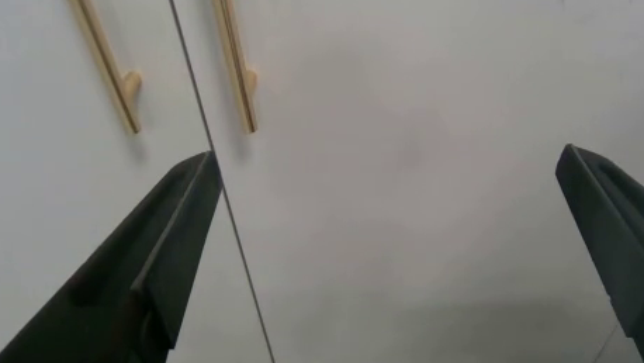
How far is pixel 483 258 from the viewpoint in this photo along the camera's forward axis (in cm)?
40.7

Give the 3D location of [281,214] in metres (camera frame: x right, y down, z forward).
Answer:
(-0.032, 0.027, 0.378)

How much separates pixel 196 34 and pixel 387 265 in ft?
0.84

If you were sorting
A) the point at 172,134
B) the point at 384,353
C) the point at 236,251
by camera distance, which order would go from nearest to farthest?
1. the point at 172,134
2. the point at 236,251
3. the point at 384,353

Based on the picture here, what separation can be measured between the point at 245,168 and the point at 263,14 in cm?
12.0

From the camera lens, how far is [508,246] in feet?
1.30

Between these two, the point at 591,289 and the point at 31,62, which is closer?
the point at 31,62

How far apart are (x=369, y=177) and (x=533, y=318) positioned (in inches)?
10.86

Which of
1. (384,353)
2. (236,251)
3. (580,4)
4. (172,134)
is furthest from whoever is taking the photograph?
(384,353)

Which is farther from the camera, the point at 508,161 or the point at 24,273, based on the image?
the point at 24,273

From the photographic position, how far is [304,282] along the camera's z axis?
0.44 m

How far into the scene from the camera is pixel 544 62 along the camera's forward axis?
276 millimetres

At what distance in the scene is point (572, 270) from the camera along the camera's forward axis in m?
0.42

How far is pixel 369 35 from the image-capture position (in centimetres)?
27.1

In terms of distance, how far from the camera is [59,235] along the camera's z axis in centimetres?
40.6

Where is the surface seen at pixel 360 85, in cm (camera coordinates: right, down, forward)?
(2.5, -6.2, 29.3)

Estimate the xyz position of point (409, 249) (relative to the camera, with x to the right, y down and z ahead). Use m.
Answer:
(0.079, 0.061, 0.404)

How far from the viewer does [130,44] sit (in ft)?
0.93

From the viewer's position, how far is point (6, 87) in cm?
30.7

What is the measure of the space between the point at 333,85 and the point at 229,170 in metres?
0.11

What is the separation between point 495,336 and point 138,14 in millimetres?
469

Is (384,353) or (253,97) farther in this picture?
(384,353)

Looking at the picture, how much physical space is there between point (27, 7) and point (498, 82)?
0.928ft
